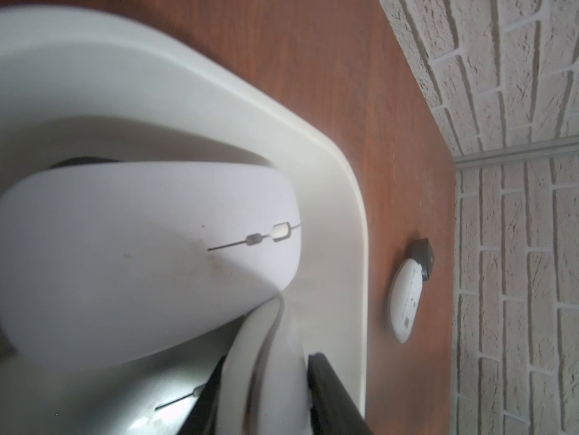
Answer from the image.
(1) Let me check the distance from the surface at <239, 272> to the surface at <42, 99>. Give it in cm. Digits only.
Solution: 7
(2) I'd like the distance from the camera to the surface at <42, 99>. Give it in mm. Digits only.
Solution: 52
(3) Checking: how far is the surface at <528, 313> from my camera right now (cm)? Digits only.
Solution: 63
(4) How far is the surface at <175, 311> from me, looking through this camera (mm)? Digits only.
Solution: 74
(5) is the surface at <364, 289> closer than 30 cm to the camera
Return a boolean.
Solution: true
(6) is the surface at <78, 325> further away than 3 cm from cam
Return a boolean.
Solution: true
